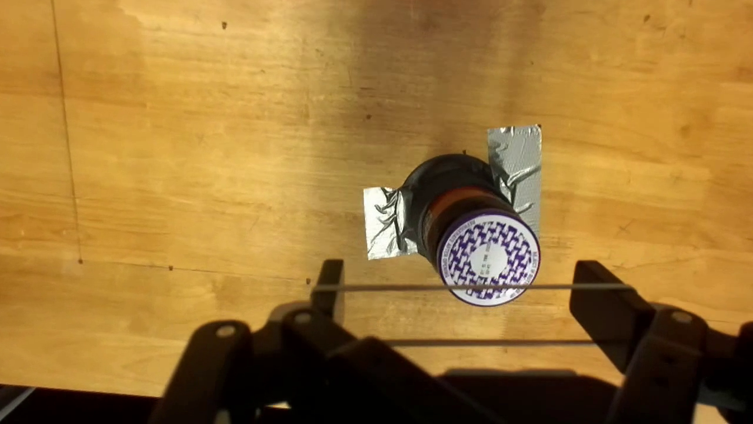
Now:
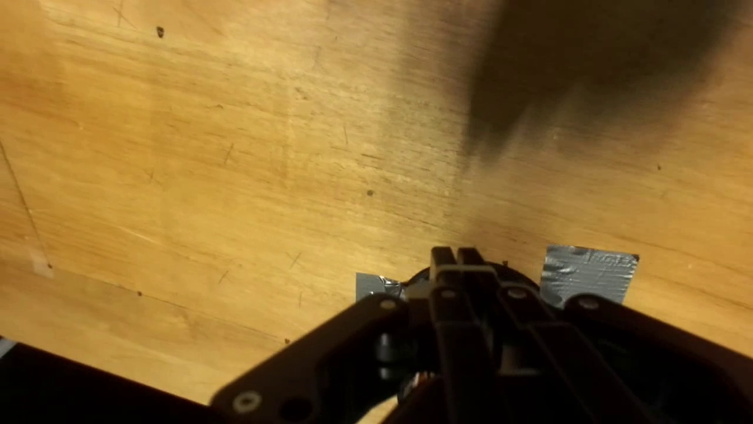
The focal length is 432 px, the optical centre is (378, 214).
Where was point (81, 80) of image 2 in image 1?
[157, 68]
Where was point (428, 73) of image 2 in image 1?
[396, 25]
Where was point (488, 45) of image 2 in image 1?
[427, 4]
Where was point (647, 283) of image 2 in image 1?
[551, 144]
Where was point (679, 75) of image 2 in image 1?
[524, 7]
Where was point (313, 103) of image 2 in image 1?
[327, 57]
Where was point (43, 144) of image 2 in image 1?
[109, 129]
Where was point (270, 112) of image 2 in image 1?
[298, 68]
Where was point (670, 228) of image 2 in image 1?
[550, 101]
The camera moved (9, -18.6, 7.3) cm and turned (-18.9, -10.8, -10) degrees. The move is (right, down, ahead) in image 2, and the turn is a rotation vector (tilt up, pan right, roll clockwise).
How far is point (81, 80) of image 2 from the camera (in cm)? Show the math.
In image 1: (157, 68)
Lens distortion: small
Corrected for the turn = (157, 68) rotated by (18.9, 10.8, 10) degrees = (264, -134)
Disparity in y = -134 - 80 = -214 px
Pixels from centre = -134 - 214 = -348 px
Depth = (focal length × move down - pixels from centre × move ahead) / disparity = (432 × (-18.6) - (-348) × 7.3) / (-214) = (-8035.2 - (-2540.4)) / (-214) = -5494.8 / (-214) = 25.7 cm
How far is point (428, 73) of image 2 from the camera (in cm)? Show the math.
In image 1: (396, 25)
Lens distortion: small
Corrected for the turn = (396, 25) rotated by (18.9, 10.8, 10) degrees = (552, -178)
Disparity in y = -178 - 73 = -251 px
Pixels from centre = -178 - 214 = -392 px
Depth = (focal length × move down - pixels from centre × move ahead) / disparity = (432 × (-18.6) - (-392) × 7.3) / (-251) = (-8035.2 - (-2861.6)) / (-251) = -5173.6 / (-251) = 20.6 cm
